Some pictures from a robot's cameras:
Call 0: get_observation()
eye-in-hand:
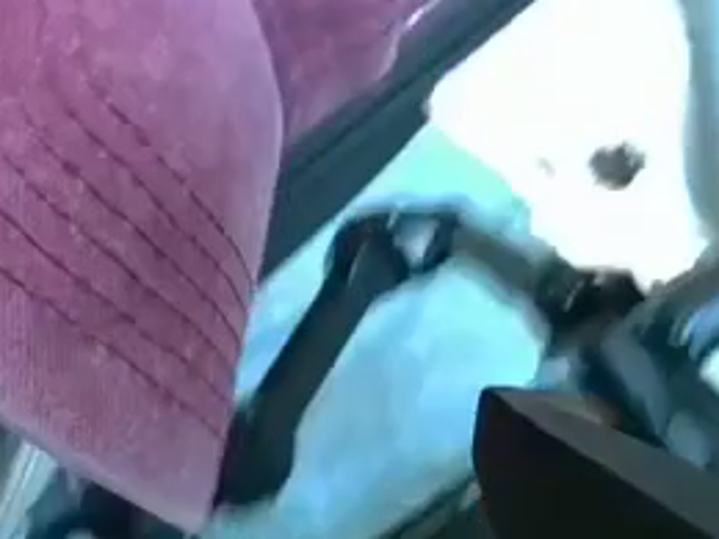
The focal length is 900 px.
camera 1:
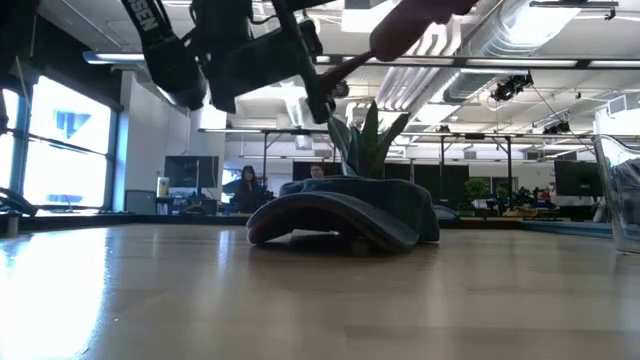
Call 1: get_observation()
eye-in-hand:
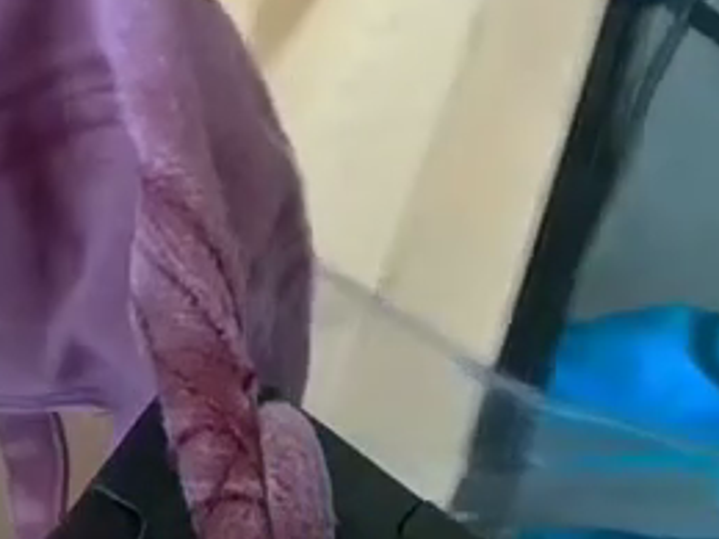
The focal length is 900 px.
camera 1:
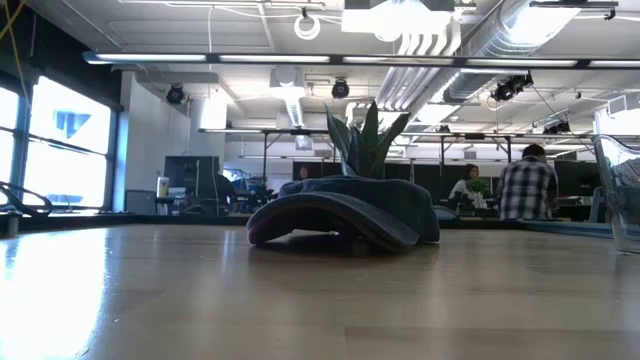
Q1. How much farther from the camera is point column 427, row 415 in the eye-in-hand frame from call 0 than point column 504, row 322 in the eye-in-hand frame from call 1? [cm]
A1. 217.9

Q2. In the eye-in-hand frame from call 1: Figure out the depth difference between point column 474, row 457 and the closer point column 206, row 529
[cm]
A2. 25.3

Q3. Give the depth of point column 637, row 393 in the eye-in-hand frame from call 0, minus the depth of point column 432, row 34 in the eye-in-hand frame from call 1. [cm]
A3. 26.8

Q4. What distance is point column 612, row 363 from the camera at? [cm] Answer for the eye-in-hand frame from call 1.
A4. 114.4

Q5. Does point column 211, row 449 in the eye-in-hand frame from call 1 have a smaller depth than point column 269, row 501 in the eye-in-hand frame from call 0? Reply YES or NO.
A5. YES

